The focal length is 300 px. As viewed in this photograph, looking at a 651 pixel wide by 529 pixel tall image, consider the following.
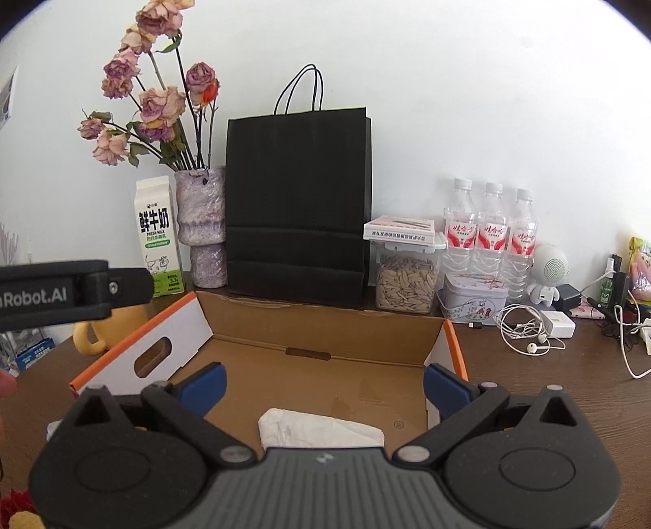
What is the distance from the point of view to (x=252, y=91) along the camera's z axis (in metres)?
0.51

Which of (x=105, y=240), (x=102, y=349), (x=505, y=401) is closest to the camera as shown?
(x=505, y=401)

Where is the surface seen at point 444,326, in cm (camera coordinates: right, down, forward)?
(13.0, 3.6, 31.5)

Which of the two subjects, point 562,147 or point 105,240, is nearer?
point 562,147

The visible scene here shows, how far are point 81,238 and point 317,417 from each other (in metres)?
1.04

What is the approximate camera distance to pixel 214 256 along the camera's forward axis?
0.56 meters

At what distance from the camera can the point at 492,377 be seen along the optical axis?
1.074 ft

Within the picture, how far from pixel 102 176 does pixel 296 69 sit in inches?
25.71

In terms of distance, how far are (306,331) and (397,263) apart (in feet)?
0.64

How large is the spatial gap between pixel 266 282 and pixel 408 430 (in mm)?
368

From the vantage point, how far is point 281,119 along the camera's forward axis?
1.438ft

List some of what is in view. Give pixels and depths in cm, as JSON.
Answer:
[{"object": "crumpled white tissue", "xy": [317, 427], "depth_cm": 25.3}, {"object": "open cardboard box", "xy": [326, 326], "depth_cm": 35.8}, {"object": "charger", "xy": [558, 324], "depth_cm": 38.8}]

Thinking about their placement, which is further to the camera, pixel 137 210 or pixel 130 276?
pixel 137 210

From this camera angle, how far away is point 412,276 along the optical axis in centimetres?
46.6

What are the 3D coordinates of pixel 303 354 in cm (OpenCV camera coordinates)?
(-2.9, 7.5, 37.5)

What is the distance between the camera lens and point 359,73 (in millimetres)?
457

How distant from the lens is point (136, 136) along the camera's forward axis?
0.46m

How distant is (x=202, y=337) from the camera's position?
0.39 meters
